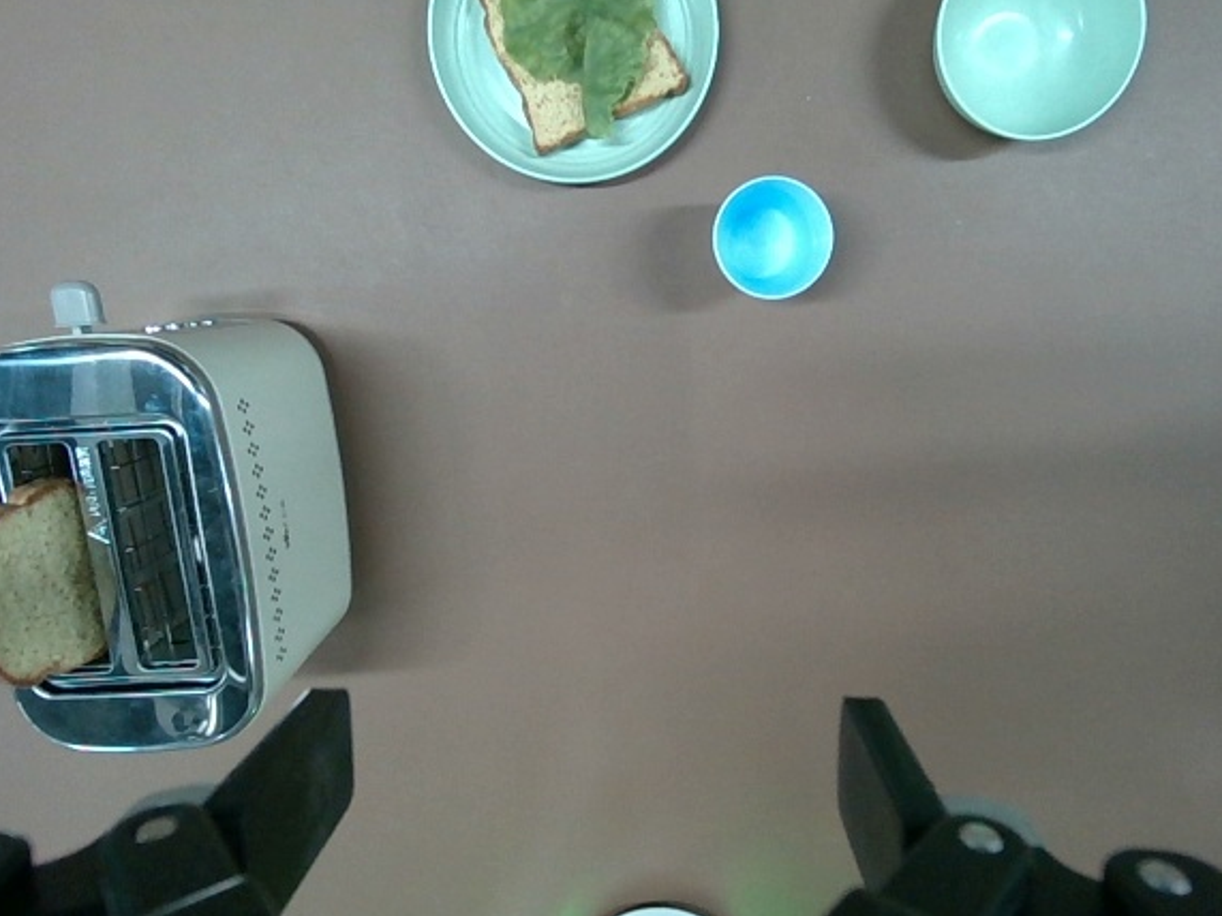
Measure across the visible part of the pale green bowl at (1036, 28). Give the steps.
Actual size ≈ 13.4 cm
Opposite edges: (934, 29), (1146, 29)
Size in the image = 1146 - 934 = 212 px
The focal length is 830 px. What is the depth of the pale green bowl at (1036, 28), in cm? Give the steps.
Distance from the camera = focal length × actual size / size in the image = 830 × 13.4 / 212 = 52.5 cm
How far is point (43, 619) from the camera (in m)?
0.46
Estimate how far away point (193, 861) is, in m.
0.10
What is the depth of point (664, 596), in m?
0.67
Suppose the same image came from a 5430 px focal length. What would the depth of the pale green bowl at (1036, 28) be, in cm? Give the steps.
Distance from the camera = focal length × actual size / size in the image = 5430 × 13.4 / 212 = 343.2 cm
